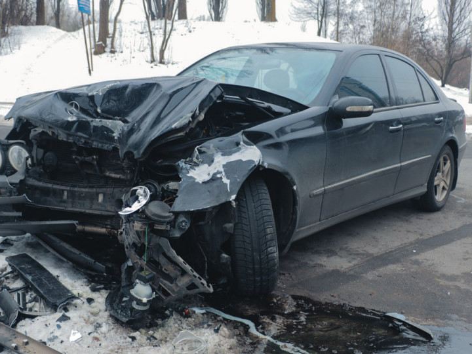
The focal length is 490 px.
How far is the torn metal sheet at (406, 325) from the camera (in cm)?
286.9
